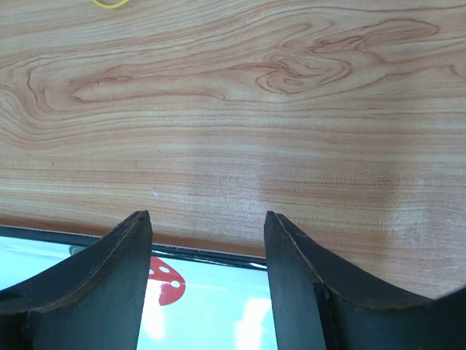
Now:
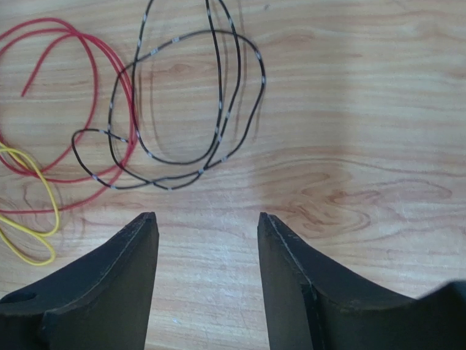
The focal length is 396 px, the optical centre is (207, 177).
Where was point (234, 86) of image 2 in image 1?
out of view
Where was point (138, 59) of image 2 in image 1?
out of view
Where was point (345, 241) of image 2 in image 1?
[325, 93]
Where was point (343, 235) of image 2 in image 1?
[323, 87]
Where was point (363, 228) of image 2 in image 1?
[344, 78]
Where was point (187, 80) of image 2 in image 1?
out of view
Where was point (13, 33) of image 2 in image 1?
out of view
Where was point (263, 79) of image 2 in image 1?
out of view
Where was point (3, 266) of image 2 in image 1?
[6, 152]
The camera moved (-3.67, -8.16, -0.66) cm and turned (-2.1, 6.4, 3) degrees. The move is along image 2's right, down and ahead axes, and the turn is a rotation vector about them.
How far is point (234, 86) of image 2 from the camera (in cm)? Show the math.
Match in image 1: out of view, so can't triangulate
Depth by eye: about 21.0 cm
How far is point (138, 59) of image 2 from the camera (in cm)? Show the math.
Match in image 1: out of view, so can't triangulate
Depth by eye: about 22.6 cm
